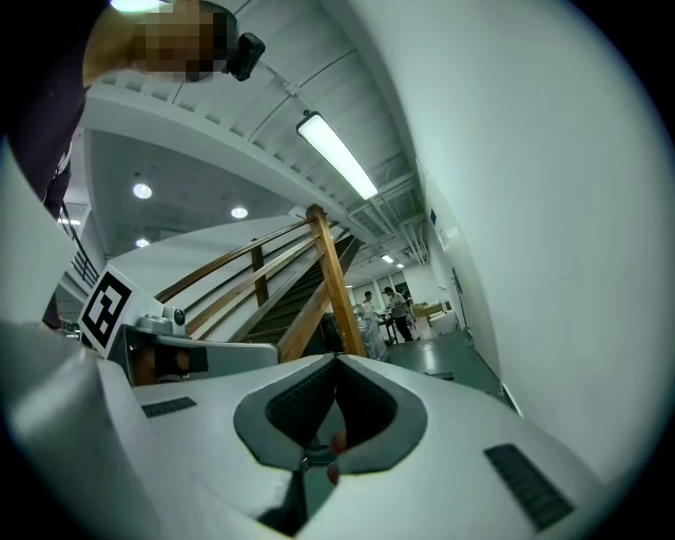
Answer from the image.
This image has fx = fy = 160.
Tell me the distance between the camera and the spot at pixel (394, 167). Give it in m. Roughly is fine.
Approximately 1.9 m.
How far into the scene is the spot at pixel (393, 295), counting from the camera (m)? Roughly is fine.
The spot at pixel (393, 295) sits about 4.1 m away.
Please report the distance between the lens and the spot at pixel (377, 236). Give it in m. Roughly is fine.
Close to 3.6 m.
Looking at this photo, what's the depth of the spot at pixel (392, 184) (m)? Roughly is fine.
That's 1.8 m.
how far is the spot at pixel (286, 174) from the spot at pixel (377, 236) in real life
Give it in m. Roughly is fine.
About 2.7 m apart.
